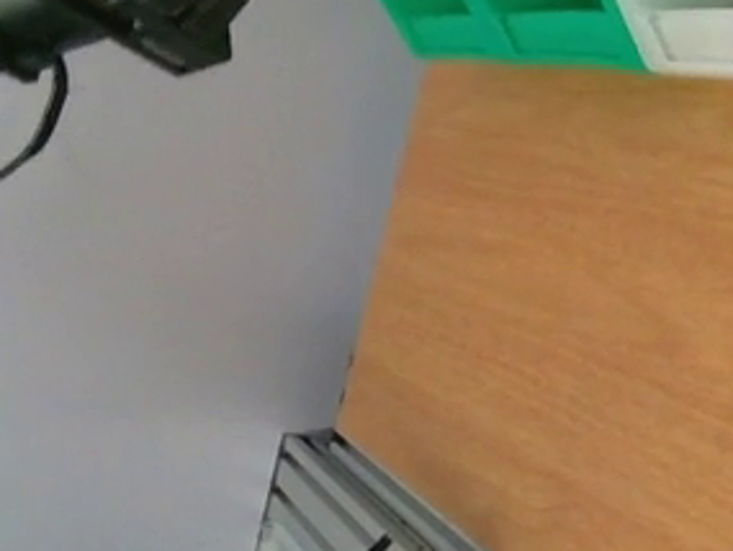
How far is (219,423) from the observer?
30.61 inches

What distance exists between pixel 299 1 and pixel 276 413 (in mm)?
306

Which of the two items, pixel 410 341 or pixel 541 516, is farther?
pixel 410 341

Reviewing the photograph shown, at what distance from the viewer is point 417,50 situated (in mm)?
635

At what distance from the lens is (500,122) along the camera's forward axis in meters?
0.596

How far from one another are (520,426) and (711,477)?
140mm

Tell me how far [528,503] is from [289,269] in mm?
327

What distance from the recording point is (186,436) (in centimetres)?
77.0

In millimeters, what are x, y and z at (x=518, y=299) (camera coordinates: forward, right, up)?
(542, 82, -14)

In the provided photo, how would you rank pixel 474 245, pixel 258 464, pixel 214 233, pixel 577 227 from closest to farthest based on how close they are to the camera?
pixel 577 227
pixel 474 245
pixel 214 233
pixel 258 464

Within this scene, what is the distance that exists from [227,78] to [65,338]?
21.5 cm

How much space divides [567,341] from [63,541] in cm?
44.6

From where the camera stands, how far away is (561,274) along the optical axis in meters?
0.512

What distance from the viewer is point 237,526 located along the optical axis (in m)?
0.801

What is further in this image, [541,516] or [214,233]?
[214,233]

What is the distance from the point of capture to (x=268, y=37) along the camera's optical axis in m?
0.732

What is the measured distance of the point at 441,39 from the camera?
1.971 feet

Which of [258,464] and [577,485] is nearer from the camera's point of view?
[577,485]

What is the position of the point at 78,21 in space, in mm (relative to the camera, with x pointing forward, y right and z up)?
(368, -100, 88)

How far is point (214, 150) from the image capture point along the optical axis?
2.405ft

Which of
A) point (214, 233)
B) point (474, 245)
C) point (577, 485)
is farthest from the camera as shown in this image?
point (214, 233)

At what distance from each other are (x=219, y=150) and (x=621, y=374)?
0.380 m

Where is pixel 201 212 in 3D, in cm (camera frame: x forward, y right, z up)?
(73.8, -11.6, 4.4)
